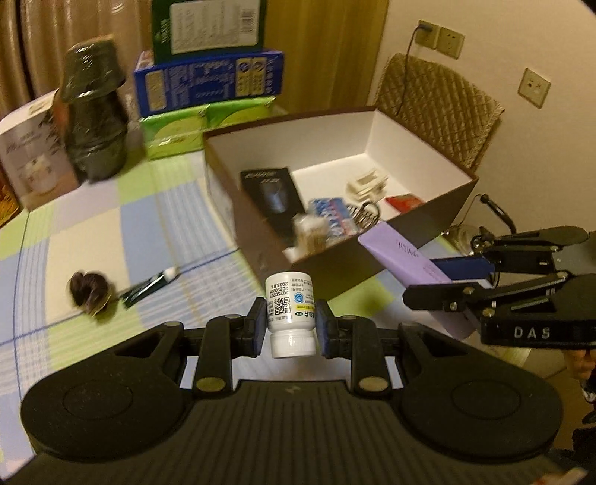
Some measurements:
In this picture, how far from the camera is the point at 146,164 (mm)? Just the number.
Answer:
480
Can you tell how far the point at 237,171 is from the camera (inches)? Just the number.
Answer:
16.8
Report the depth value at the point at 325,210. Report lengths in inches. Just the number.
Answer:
15.4
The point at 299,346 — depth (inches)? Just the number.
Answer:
5.2
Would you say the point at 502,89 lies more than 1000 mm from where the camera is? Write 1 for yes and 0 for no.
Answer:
0
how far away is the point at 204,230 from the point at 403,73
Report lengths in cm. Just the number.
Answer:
79.5
